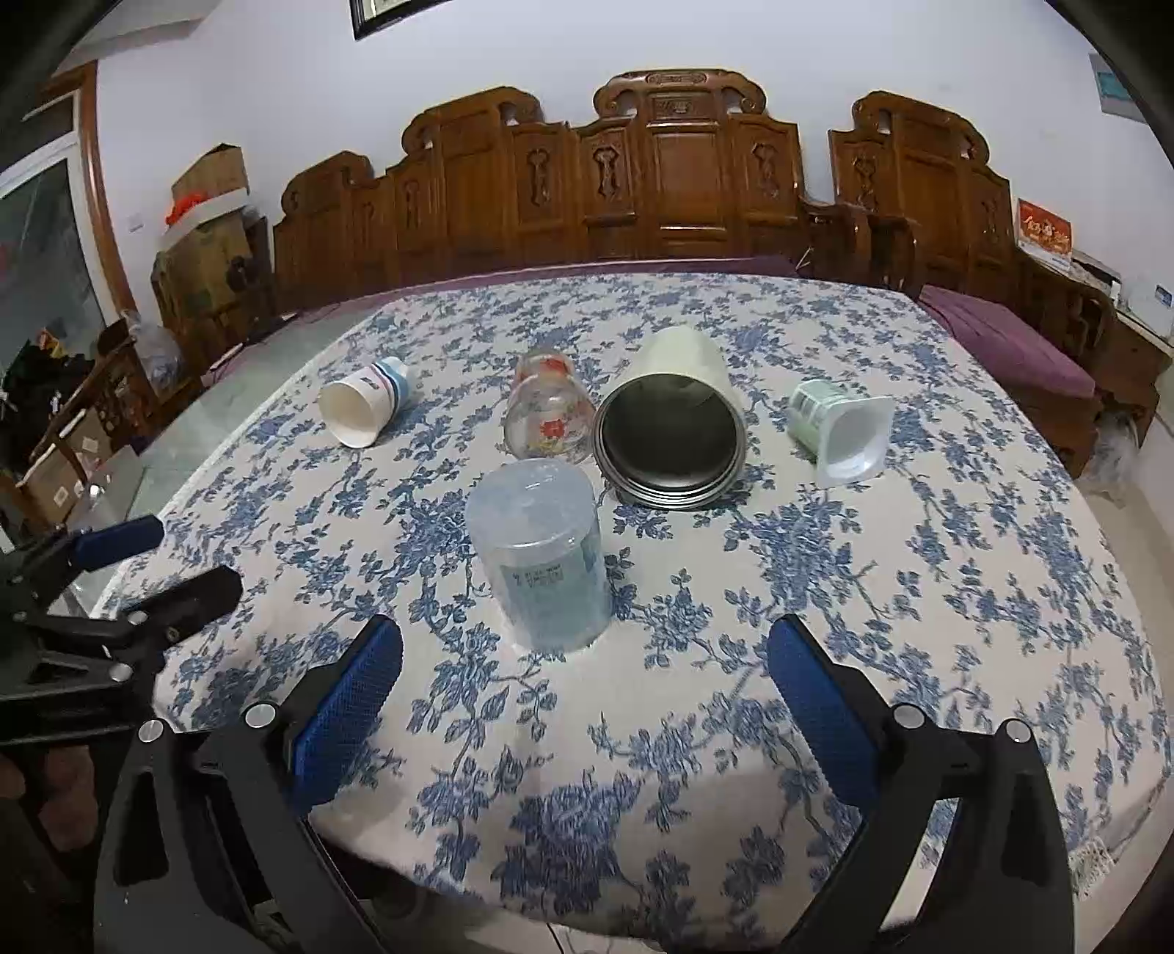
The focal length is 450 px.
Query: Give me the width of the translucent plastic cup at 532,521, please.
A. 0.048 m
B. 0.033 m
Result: A
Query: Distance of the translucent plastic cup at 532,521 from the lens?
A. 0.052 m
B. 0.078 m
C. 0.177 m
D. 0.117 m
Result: C
